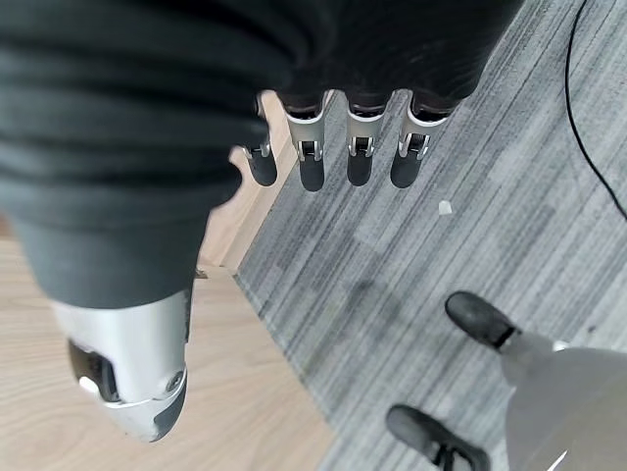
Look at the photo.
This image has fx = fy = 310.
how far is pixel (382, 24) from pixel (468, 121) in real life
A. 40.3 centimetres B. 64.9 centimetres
B
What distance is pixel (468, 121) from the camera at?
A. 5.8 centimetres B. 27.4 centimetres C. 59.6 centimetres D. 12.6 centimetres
C
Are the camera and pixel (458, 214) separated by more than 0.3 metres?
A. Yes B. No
A
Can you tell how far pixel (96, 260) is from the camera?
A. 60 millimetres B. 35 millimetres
A
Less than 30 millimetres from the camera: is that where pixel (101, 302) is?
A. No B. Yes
A
